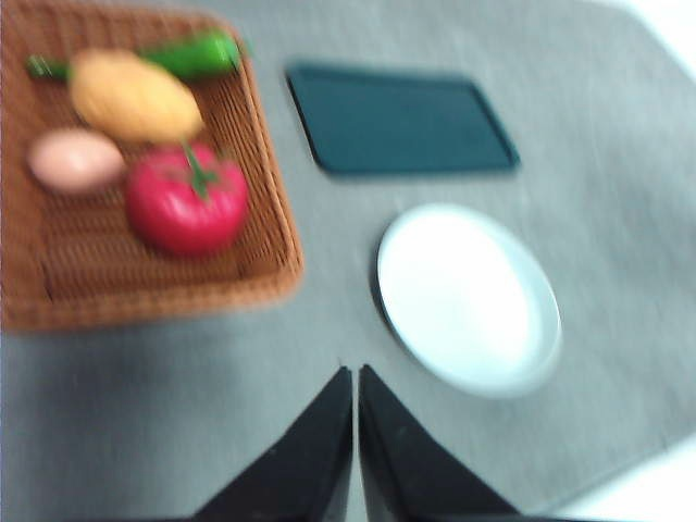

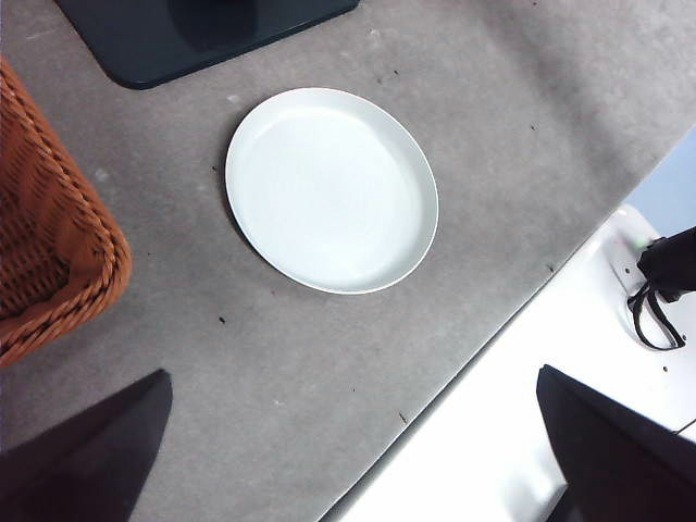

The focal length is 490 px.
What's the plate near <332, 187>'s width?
0.189 metres.
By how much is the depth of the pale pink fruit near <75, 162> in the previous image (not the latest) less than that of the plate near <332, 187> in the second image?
0.081 metres.
